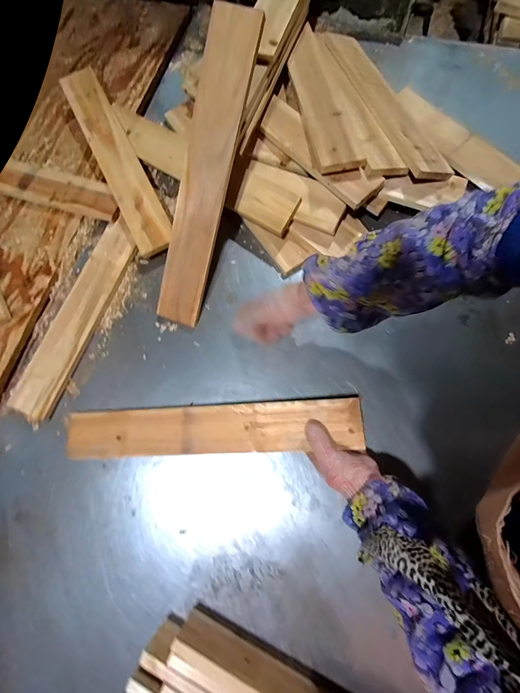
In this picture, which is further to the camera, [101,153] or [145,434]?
[101,153]

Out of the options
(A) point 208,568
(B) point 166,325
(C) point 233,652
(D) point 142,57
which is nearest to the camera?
(C) point 233,652

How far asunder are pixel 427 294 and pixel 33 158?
0.855 meters

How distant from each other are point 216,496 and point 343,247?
1.659ft

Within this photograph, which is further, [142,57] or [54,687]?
[142,57]

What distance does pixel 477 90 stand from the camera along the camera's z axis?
2.341 feet

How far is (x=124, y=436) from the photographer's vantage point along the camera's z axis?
1.726ft

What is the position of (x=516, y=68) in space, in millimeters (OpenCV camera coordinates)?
(582, -630, 702)

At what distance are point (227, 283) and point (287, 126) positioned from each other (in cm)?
32.0

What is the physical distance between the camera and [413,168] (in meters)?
0.548

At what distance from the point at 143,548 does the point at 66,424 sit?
250mm

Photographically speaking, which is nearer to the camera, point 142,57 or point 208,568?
point 208,568

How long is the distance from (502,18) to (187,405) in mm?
1958

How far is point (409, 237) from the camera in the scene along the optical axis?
352 mm

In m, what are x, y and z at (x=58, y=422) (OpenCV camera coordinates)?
(-0.362, 0.137, 0.558)

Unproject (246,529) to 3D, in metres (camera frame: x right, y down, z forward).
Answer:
(-0.022, 0.301, 0.510)

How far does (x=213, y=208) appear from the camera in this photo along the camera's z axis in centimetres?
52.6

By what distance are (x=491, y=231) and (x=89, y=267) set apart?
2.175 ft

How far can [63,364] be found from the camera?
57.9 cm

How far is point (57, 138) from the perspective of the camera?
71.1 cm

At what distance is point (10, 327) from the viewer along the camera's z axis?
590 mm

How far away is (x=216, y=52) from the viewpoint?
462 mm

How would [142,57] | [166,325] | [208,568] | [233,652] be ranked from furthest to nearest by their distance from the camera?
[142,57] → [166,325] → [208,568] → [233,652]
